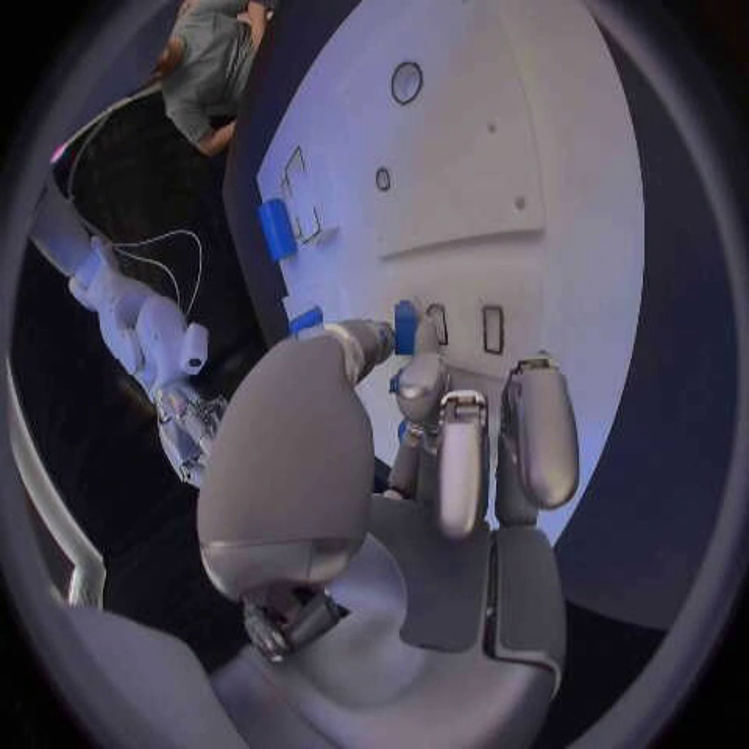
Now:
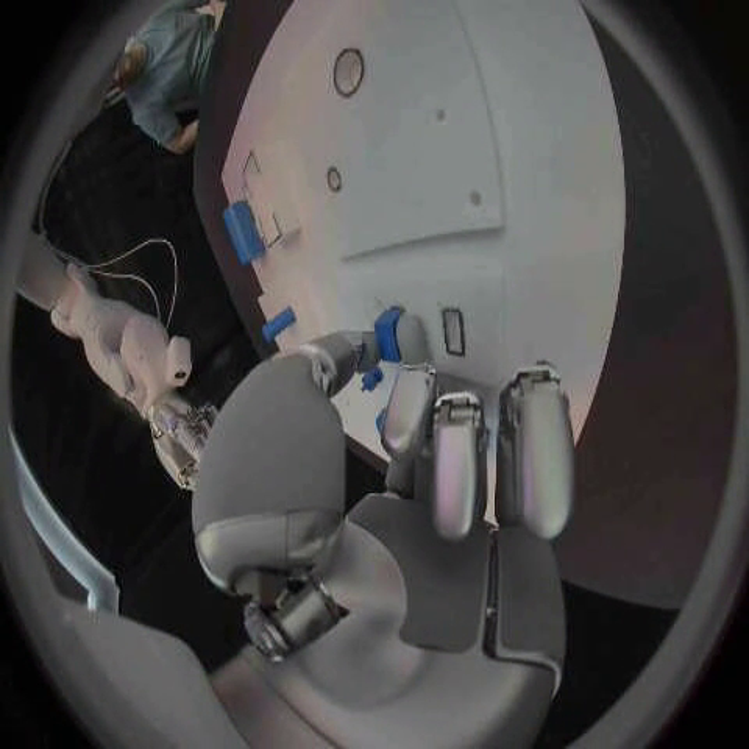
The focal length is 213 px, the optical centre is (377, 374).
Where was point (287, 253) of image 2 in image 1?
[321, 252]
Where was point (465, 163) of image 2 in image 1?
[511, 172]
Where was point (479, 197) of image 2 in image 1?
[524, 201]
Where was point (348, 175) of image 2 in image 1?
[399, 176]
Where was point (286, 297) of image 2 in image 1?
[314, 296]
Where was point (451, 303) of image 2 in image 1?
[493, 301]
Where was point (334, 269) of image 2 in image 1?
[372, 268]
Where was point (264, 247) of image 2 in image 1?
[296, 245]
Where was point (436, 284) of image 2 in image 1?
[477, 283]
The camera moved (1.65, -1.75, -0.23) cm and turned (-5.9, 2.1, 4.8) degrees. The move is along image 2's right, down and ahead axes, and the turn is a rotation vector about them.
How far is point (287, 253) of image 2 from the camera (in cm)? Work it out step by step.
Match in image 1: (321, 252)
Lens distortion: too large to triangulate
Estimated depth ≈ 18.6 cm
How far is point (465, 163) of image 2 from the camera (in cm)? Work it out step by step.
Match in image 1: (511, 172)
Lens distortion: too large to triangulate
Estimated depth ≈ 6.4 cm
